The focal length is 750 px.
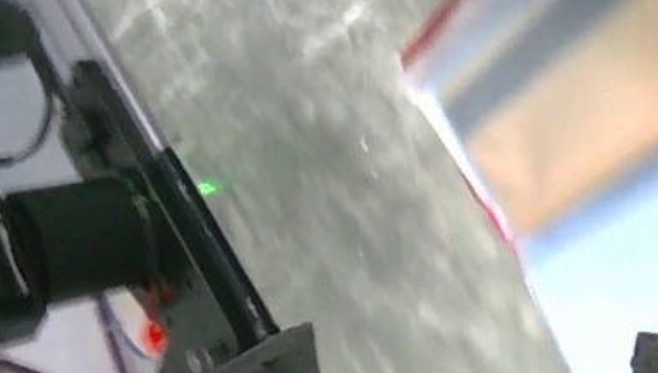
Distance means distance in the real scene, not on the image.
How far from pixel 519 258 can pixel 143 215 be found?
24.3 cm

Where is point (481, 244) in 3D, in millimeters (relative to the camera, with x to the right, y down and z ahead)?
(54, 21, 262)

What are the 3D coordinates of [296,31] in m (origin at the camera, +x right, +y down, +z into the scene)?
(-0.012, -0.064, 0.327)

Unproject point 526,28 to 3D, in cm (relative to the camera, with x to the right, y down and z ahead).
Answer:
(5.9, -4.8, 22.1)

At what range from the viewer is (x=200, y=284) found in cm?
41.0

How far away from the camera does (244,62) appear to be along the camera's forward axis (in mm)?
362

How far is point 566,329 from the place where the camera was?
231 mm

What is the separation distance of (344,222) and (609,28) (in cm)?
15.3

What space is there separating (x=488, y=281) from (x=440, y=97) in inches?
2.66

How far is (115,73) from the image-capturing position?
464 millimetres

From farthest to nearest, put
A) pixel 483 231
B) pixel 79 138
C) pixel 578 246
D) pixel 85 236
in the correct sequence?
pixel 79 138
pixel 85 236
pixel 483 231
pixel 578 246

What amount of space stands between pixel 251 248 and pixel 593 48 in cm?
22.4

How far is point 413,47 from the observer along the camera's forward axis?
0.263m

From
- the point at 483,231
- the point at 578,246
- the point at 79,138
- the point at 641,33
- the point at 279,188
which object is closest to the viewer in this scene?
the point at 641,33

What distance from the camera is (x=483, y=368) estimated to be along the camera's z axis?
0.272 metres

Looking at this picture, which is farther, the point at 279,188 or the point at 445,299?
the point at 279,188

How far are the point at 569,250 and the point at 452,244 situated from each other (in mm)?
59

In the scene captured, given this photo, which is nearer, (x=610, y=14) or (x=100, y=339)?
(x=610, y=14)

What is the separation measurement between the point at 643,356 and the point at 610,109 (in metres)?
0.096

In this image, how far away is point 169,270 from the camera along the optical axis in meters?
0.431

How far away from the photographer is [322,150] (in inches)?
12.89

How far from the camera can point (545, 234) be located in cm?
22.9

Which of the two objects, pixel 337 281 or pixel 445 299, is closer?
pixel 445 299
